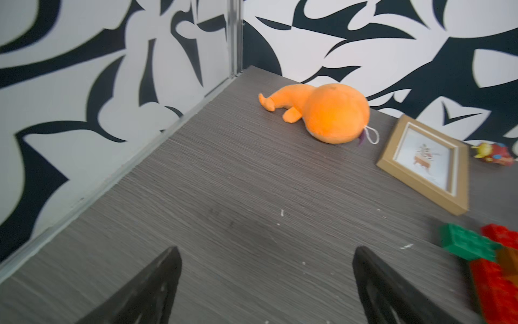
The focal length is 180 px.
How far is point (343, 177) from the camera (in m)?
0.33
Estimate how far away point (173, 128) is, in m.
0.35
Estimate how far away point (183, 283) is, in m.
0.20
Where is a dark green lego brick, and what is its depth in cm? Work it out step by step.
Pixel: (472, 246)
Opposite edges: (462, 258), (474, 232)
Size in the image = √((474 - 462)² + (258 - 232)²) = 29 px
Actual size ≈ 4.3 cm
Depth = focal length · actual size / size in the image = 180 · 4.3 / 29 = 26.7 cm
